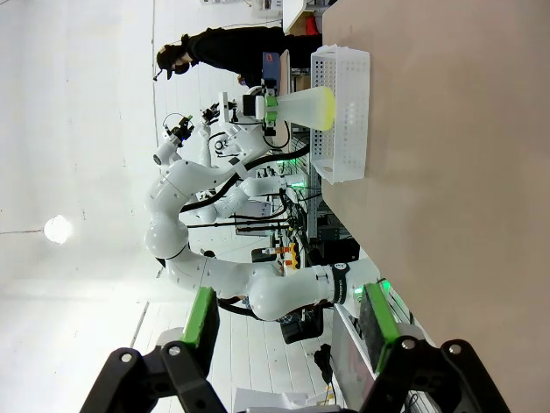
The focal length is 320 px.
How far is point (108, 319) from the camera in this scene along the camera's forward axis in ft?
10.63

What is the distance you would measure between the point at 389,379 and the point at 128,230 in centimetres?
478.0

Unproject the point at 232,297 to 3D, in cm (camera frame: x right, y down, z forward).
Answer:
(-12.7, 27.0, 90.9)

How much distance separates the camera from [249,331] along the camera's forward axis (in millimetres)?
3212

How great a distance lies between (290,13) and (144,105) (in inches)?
126.47

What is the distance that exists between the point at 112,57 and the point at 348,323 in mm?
4328

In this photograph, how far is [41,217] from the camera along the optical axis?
12.805 feet

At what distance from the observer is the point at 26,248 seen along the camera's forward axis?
12.895ft

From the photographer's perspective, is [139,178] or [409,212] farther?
[139,178]

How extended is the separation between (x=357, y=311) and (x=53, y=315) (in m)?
3.92

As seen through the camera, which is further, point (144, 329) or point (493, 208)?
point (144, 329)

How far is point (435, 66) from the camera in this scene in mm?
363

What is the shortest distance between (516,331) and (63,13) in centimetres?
528.2

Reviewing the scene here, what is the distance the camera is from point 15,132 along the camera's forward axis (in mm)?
3447

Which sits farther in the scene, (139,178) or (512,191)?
(139,178)

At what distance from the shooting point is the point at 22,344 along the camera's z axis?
2595mm

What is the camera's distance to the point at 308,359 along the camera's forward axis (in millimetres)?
2874

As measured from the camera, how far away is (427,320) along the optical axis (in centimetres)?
42.5

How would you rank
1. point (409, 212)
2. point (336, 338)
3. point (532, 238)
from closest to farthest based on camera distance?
point (532, 238)
point (409, 212)
point (336, 338)

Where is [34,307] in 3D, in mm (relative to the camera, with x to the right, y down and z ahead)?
(-3200, 1317, 3180)

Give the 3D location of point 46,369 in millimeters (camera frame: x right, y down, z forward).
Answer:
(-2423, 1705, 2391)

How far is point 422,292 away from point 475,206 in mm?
181

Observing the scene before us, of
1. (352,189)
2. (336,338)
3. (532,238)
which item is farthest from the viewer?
(336,338)
